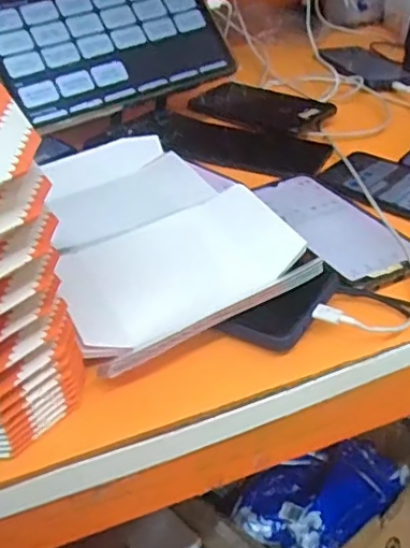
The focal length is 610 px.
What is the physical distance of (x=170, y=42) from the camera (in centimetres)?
66.5

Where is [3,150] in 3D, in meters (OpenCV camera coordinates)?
(-0.093, -0.057, 0.284)

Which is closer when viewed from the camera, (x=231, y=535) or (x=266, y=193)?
(x=266, y=193)

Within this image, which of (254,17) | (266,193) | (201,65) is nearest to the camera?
(266,193)

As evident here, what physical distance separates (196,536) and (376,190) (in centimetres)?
60.1

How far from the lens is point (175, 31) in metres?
0.671

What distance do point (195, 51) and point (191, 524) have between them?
0.660 meters

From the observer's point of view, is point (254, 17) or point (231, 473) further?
point (254, 17)

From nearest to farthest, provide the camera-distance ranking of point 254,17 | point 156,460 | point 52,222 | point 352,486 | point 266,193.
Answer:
point 52,222, point 156,460, point 266,193, point 352,486, point 254,17

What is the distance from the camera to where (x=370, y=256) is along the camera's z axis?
1.569 ft

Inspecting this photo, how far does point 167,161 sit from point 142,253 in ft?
0.464

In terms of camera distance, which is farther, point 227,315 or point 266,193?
point 266,193

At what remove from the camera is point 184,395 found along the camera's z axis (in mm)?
454

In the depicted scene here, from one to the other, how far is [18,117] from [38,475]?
7.68 inches

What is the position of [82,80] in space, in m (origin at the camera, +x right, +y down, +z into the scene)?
(-0.123, -0.193, 0.616)

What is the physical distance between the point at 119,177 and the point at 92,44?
150mm

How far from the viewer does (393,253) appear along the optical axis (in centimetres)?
47.8

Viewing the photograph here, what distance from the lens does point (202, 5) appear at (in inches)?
27.30

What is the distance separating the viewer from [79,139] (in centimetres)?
68.4

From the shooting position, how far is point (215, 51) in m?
0.690

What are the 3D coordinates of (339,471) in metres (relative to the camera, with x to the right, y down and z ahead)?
(0.187, 0.274, 0.847)

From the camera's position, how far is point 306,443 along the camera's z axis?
440 millimetres

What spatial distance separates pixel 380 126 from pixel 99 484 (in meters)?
0.521
